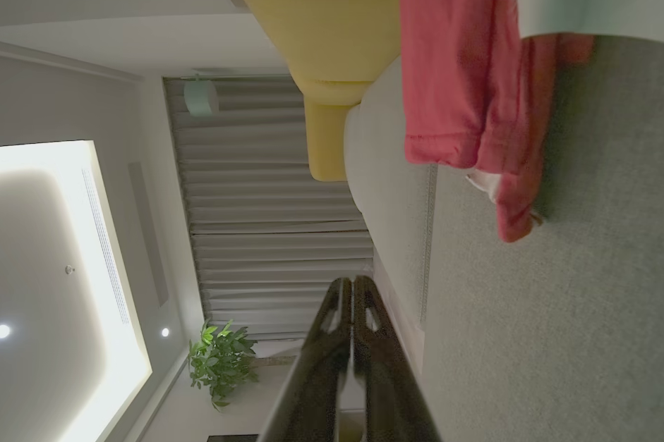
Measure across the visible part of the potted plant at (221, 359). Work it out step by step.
Actual size ≈ 73.9 cm
Opposite edges: (220, 330), (225, 405)
Size in pixels = sqrt((225 - 220)^2 + (405 - 330)^2) = 75 px
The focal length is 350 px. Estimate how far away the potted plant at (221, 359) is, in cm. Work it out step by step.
Depth = focal length * actual size / size in pixels = 350 * 73.9 / 75 = 344.9 cm
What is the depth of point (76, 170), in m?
2.698
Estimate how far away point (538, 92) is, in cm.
14.1
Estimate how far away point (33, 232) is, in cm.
233.8
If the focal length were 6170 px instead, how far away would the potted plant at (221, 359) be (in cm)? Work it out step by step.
Depth = focal length * actual size / size in pixels = 6170 * 73.9 / 75 = 6079.5 cm
